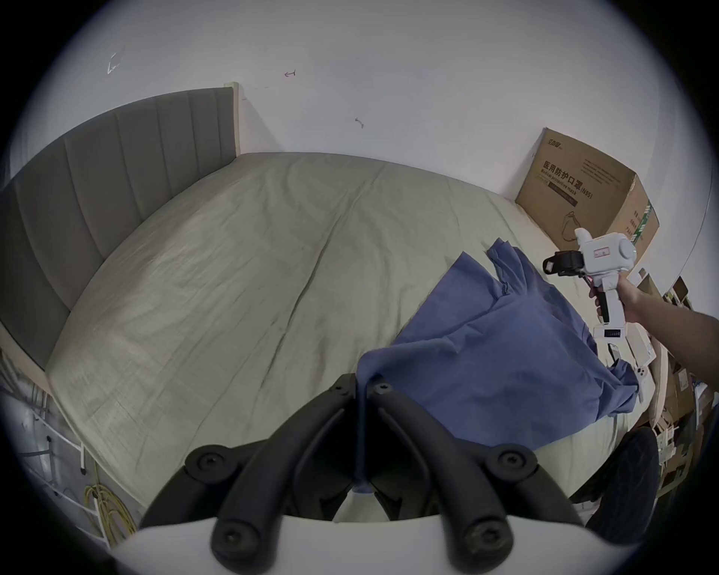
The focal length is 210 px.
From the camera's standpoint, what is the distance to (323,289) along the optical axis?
0.30 metres

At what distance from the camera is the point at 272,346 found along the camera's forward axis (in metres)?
0.23

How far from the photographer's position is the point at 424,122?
726mm

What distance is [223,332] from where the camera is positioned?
0.23 metres

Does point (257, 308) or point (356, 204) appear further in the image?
point (356, 204)

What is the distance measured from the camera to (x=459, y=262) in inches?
14.63

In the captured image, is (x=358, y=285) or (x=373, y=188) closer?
(x=358, y=285)

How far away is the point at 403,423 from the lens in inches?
2.53

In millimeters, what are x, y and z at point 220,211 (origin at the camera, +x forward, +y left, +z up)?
(413, 329, 182)

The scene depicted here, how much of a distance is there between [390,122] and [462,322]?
90.5 cm

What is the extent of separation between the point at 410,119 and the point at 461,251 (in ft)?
2.38

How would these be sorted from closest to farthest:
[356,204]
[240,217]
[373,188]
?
1. [240,217]
2. [356,204]
3. [373,188]

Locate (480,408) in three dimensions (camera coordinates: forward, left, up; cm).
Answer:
(19.0, -13.5, -13.5)

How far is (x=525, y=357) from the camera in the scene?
9.20 inches

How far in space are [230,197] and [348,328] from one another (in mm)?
480

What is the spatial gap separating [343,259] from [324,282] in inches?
2.41

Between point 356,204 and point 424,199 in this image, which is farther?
point 424,199

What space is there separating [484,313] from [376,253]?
8.11 inches

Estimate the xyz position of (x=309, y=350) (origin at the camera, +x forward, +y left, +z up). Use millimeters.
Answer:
(233, 58, -72)

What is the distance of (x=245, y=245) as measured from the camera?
34.1 centimetres

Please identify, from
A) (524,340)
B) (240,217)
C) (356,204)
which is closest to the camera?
(524,340)

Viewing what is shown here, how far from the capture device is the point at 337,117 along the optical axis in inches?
28.89

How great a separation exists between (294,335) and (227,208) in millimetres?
386
